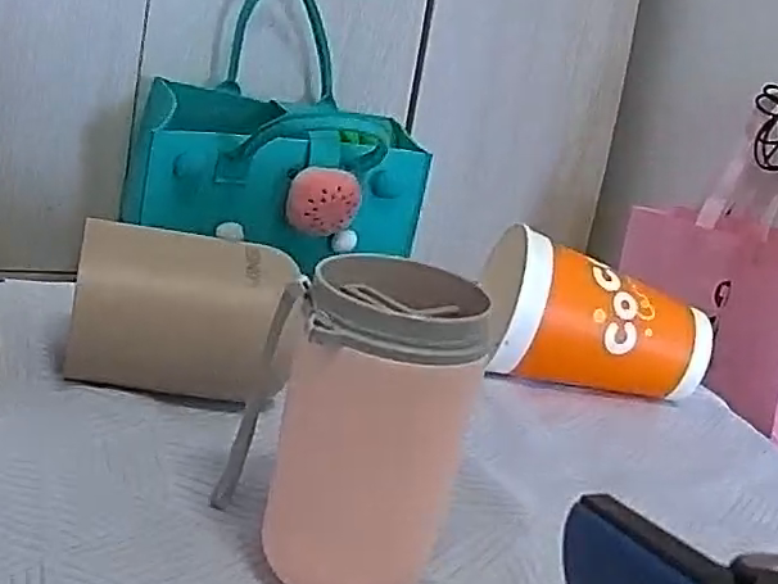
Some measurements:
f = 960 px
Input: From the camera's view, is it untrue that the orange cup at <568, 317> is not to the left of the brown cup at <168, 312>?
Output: No
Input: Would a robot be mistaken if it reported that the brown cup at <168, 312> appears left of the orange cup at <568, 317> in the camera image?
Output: No
